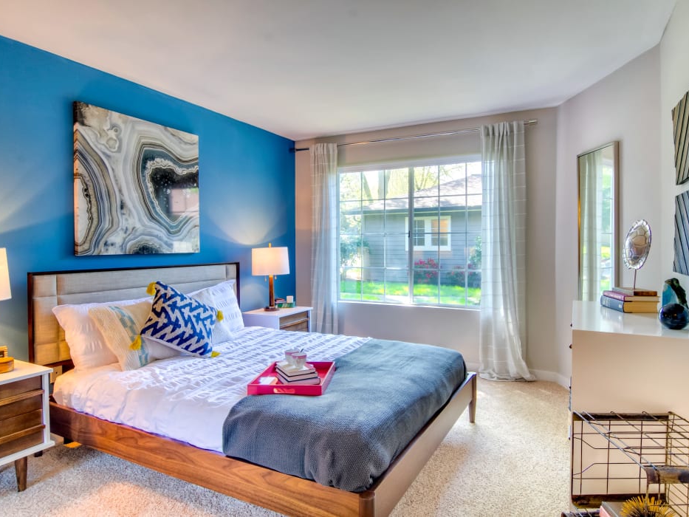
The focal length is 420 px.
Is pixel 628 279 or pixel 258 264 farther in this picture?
pixel 258 264

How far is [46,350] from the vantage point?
2720 mm

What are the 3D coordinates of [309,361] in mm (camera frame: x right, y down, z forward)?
(-221, 645, 2610)

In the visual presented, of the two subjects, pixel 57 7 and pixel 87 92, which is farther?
pixel 87 92

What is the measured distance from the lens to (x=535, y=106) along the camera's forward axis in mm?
3994

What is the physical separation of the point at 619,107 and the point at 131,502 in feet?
13.6

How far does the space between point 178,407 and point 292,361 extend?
615 millimetres

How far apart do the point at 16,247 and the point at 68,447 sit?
1.34 meters

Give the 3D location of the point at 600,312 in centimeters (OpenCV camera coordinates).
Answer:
(141, 30, 228)

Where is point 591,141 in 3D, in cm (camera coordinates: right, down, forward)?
(210, -99, 351)

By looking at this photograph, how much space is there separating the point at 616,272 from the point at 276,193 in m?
3.51

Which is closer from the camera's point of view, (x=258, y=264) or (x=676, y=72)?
(x=676, y=72)

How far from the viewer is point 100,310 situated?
8.82ft

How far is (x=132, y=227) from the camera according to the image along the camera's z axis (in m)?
3.29

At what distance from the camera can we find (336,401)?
6.58 feet

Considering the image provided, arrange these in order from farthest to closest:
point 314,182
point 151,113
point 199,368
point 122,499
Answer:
point 314,182 → point 151,113 → point 199,368 → point 122,499

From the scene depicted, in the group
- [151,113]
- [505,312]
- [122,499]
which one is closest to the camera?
[122,499]

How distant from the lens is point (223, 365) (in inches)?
105

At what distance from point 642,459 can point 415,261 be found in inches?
123

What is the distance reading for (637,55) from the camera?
2.94 m

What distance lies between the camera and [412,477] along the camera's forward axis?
2016 mm

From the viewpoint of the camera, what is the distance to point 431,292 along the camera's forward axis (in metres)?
4.60

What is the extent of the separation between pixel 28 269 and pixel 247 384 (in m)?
1.72
